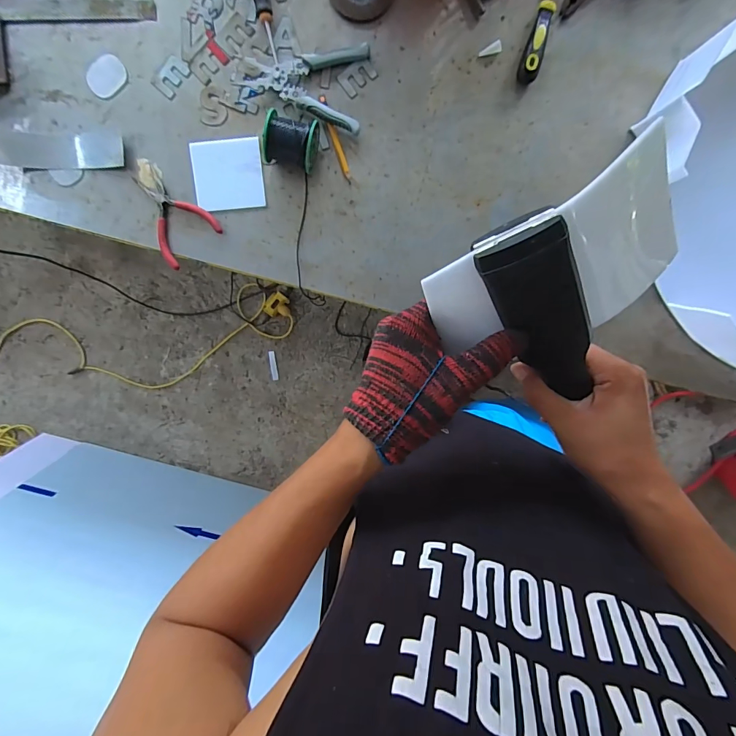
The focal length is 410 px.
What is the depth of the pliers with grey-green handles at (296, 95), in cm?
61.5
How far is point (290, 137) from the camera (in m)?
0.58
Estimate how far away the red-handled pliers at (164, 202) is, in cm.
64.4
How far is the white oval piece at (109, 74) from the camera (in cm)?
62.4
